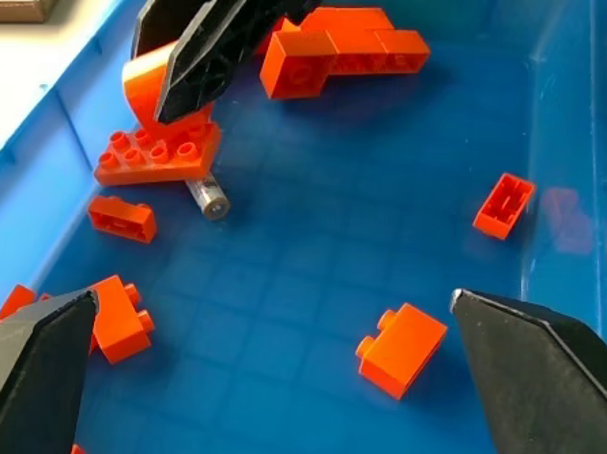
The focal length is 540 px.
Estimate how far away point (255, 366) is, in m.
0.216
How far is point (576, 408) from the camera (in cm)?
7.0
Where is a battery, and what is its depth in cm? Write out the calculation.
Position in the image: (207, 200)
Endpoints: (200, 181), (222, 218)
Size in pixels = sqrt((222 - 200)^2 + (218 - 181)^2) = 43 px
Real size ≈ 2.0 cm
Distance = focal length * real size / size in pixels = 540 * 2.0 / 43 = 25.1 cm
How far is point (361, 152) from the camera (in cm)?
27.2
